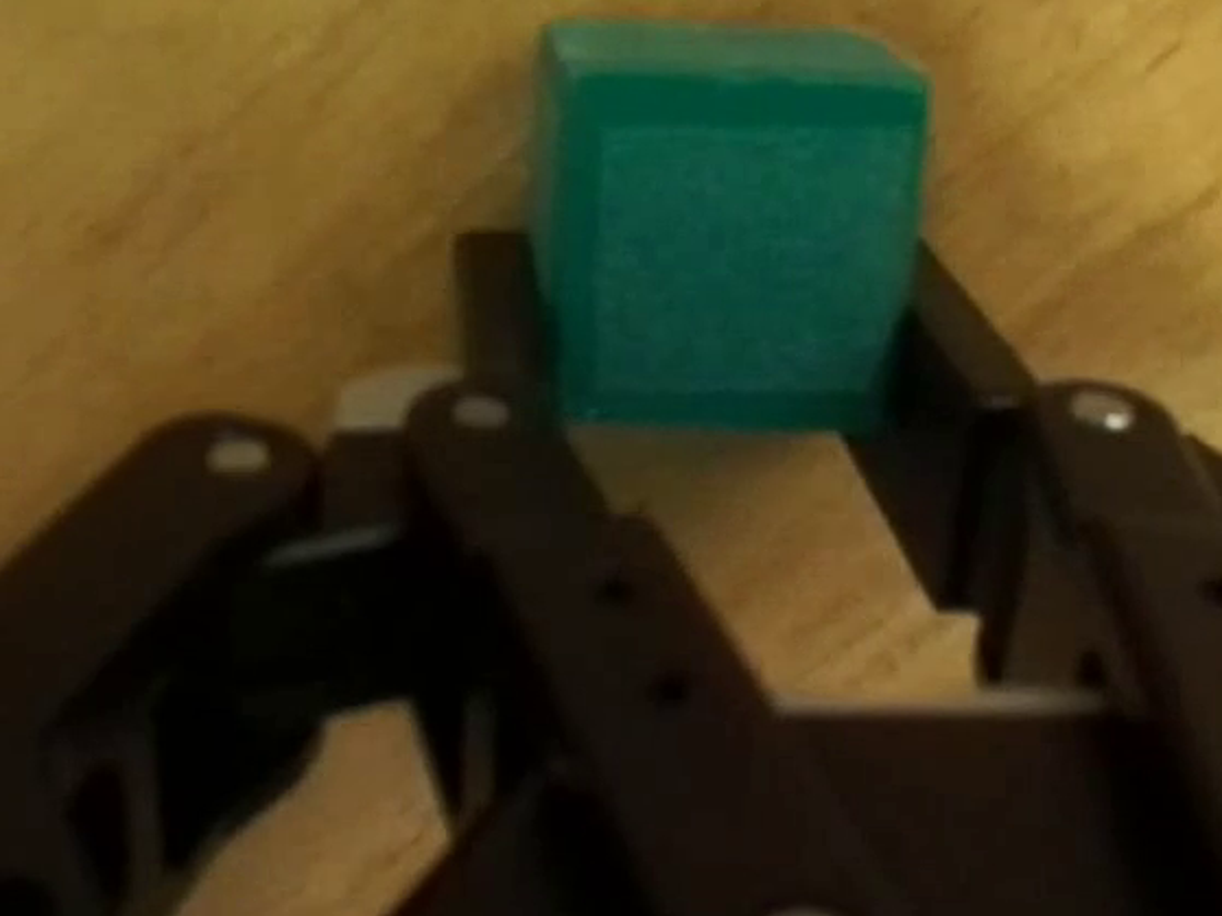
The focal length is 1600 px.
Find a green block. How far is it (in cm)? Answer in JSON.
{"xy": [739, 248], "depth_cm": 14.5}
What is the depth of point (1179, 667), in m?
0.09
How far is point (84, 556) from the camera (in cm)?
10.7
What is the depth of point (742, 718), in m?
0.09
